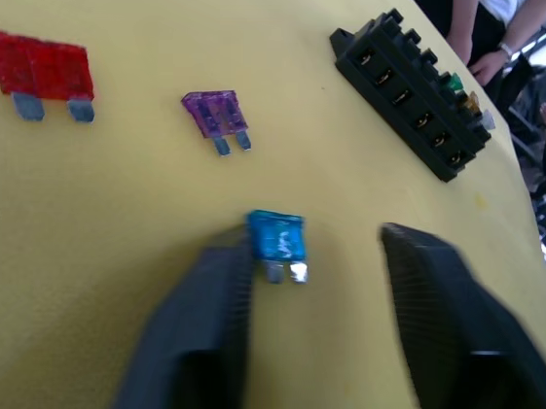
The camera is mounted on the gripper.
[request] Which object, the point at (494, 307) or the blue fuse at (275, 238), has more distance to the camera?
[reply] The blue fuse at (275, 238)
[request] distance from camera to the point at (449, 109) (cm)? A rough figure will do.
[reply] Roughly 20cm
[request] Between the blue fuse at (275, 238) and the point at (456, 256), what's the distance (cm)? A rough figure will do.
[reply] Roughly 5cm
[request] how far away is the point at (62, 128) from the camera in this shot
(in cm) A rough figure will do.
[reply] Roughly 8cm
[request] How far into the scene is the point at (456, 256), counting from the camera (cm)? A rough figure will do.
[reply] Roughly 7cm
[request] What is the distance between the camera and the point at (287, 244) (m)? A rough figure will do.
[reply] Roughly 0.10m
